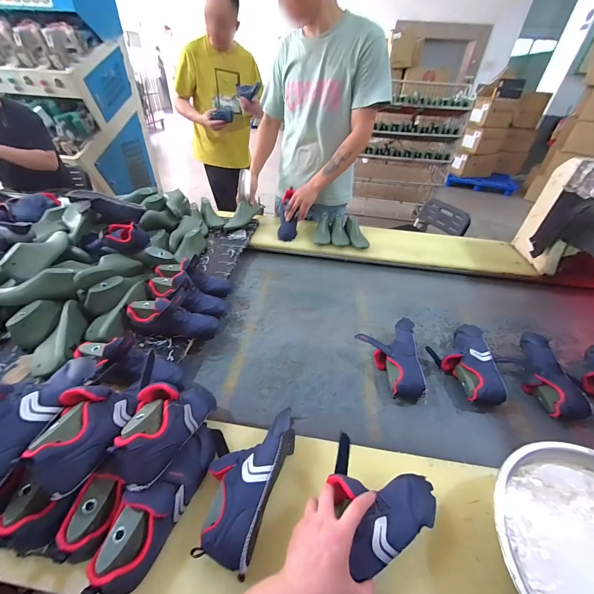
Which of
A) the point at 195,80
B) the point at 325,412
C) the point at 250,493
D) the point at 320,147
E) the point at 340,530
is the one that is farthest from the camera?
the point at 195,80

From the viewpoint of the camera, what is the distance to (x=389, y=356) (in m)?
0.722

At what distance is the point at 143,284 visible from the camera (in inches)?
31.65

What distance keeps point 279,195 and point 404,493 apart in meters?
1.237

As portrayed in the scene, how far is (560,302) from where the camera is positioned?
109.7 centimetres

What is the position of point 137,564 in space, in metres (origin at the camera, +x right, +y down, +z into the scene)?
(-0.212, 0.356, 0.371)

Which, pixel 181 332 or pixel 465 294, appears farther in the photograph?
pixel 465 294

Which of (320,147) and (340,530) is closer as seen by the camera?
(340,530)

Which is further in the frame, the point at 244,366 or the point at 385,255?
the point at 385,255

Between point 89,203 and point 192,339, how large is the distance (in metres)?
0.581

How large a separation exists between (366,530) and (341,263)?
926 millimetres

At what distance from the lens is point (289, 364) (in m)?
0.759

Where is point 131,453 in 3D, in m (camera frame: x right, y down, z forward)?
(-0.229, 0.217, 0.387)

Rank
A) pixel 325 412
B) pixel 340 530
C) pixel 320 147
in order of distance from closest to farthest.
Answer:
pixel 340 530 → pixel 325 412 → pixel 320 147

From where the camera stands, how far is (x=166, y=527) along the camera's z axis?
41.0 centimetres

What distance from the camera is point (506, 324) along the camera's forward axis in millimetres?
959

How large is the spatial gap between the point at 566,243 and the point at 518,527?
38.93 inches

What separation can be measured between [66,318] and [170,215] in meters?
0.559

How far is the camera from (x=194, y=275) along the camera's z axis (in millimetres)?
834

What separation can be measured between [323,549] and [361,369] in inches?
18.22

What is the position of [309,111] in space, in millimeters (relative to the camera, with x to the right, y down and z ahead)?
(47, -729, 1096)

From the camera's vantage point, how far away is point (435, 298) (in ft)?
3.313

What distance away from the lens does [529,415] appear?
71.4 cm
